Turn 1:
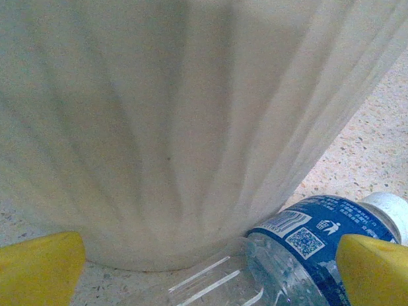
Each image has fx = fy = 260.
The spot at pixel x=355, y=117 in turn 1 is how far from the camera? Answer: 26cm
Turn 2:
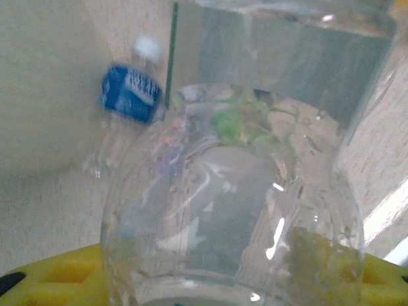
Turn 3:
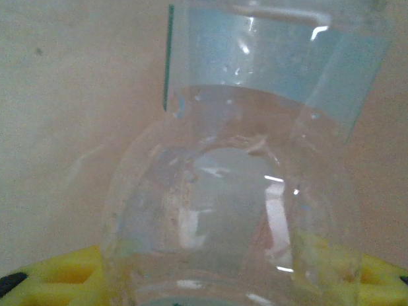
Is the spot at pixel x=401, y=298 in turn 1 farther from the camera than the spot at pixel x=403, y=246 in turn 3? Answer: no
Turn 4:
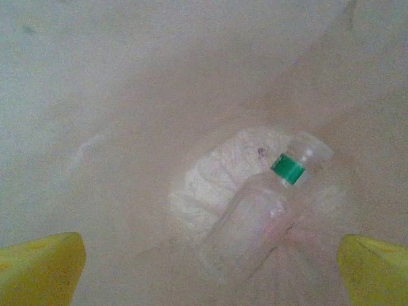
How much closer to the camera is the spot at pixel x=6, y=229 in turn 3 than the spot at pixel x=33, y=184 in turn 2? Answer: 22cm
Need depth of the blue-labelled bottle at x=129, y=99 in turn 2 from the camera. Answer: 27cm
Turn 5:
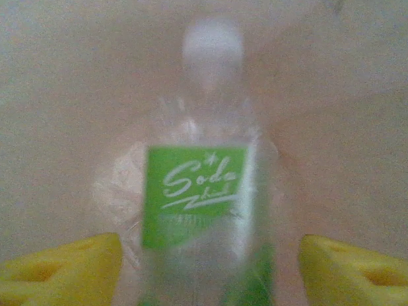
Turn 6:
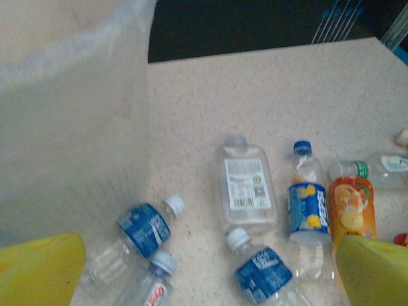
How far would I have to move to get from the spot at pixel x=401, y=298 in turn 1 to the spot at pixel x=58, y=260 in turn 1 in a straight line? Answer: 10cm
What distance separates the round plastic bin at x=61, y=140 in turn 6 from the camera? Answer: 16cm
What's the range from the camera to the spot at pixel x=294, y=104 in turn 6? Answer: 57cm
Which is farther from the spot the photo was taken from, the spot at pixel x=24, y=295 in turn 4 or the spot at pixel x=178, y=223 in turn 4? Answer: the spot at pixel x=178, y=223 in turn 4
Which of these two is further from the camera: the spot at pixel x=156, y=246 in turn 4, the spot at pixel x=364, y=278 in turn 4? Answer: the spot at pixel x=156, y=246 in turn 4
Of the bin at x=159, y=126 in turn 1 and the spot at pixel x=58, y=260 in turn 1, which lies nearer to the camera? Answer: the bin at x=159, y=126 in turn 1
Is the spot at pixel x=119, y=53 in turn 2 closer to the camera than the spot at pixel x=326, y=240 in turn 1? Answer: no
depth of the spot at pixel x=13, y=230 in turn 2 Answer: 37cm
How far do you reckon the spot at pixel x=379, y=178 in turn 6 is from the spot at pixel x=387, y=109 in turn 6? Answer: 25cm
